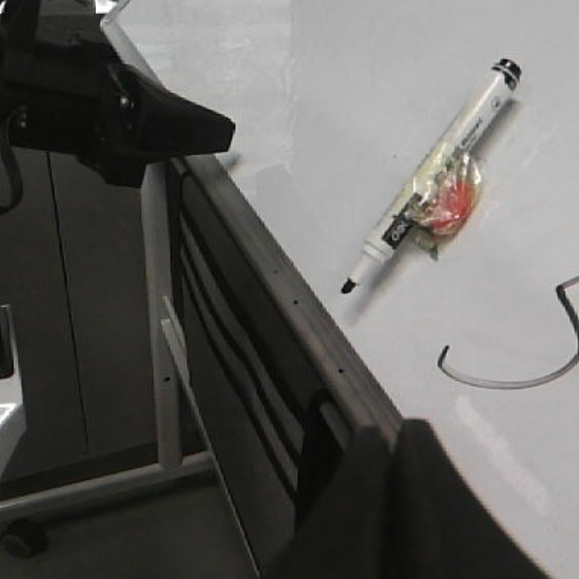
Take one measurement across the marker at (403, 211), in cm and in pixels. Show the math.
True size ≈ 13.6 cm
Edges: (344, 292), (514, 64)
Size in pixels = √((514 − 344)² + (292 − 64)²) = 284 px
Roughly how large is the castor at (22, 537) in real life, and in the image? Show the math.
True size ≈ 6.2 cm
Edges: (17, 522), (29, 558)
Size in pixels = √((29 − 17)² + (558 − 522)²) = 38 px
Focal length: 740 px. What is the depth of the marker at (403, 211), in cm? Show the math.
Depth = focal length × true size / size in pixels = 740 × 13.6 / 284 = 35.4 cm
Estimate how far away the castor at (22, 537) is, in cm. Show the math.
Depth = focal length × true size / size in pixels = 740 × 6.2 / 38 = 120.7 cm
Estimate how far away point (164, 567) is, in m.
1.228
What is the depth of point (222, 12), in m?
0.668
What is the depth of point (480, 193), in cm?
35.8
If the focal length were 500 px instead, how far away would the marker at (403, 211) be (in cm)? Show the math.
Depth = focal length × true size / size in pixels = 500 × 13.6 / 284 = 23.9 cm
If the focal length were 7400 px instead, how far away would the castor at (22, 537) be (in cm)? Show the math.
Depth = focal length × true size / size in pixels = 7400 × 6.2 / 38 = 1207.4 cm
